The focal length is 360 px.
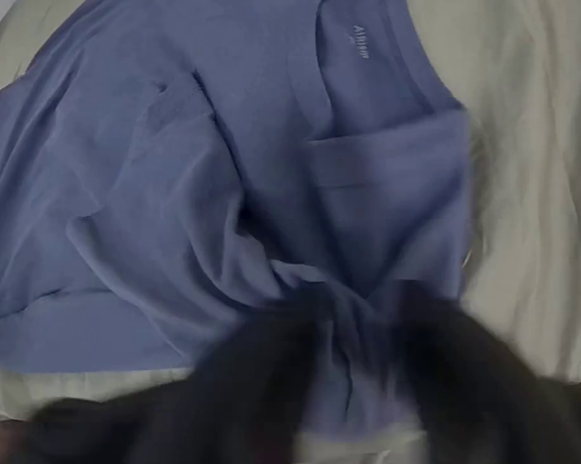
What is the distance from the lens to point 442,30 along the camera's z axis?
0.164 meters

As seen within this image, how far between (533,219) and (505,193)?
0.058 ft

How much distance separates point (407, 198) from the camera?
6.01 inches

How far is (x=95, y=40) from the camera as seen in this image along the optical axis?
32.7 centimetres

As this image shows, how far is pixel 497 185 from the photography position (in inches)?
5.62

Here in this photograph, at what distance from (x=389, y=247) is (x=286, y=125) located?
0.086 metres

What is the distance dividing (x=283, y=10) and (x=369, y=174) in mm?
136

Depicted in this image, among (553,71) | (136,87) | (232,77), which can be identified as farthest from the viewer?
(136,87)

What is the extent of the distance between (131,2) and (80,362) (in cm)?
33.7

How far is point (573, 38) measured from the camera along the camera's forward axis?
127 millimetres

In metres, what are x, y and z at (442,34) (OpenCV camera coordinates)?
(0.082, -0.106, 0.163)

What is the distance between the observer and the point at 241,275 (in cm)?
16.7

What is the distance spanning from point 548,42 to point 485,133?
65 millimetres

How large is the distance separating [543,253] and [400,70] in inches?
4.67

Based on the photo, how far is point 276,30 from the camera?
0.682ft

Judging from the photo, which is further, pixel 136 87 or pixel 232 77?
pixel 136 87

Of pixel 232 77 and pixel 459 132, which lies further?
pixel 232 77

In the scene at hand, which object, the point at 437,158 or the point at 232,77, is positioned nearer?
the point at 437,158

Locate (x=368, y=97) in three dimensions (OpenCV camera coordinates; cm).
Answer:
(4.0, -7.0, 17.6)

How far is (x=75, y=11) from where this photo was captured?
0.367 m

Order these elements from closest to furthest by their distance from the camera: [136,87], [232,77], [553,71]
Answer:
1. [553,71]
2. [232,77]
3. [136,87]

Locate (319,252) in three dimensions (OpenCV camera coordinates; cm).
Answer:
(1.3, 0.9, 16.7)

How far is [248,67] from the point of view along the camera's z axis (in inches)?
8.30
